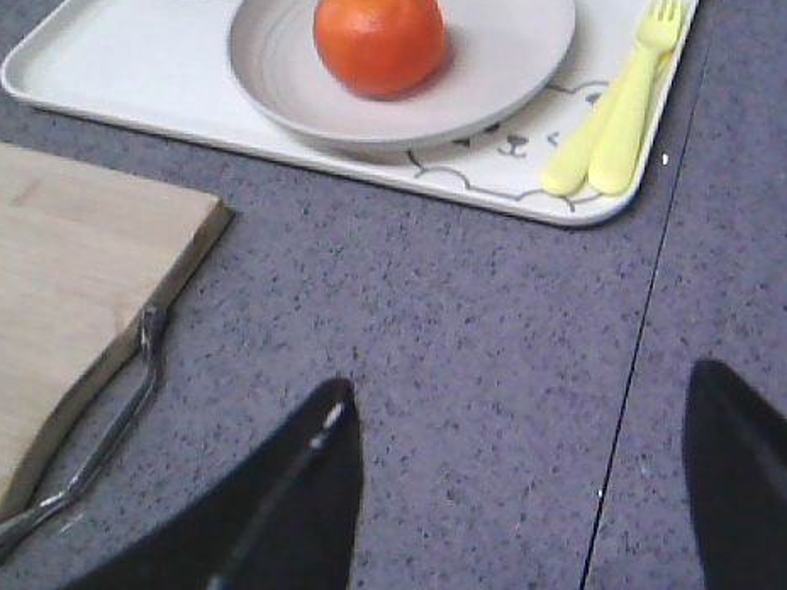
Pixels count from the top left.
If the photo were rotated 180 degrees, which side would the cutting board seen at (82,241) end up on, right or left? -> right
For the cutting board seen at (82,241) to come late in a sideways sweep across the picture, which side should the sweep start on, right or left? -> right
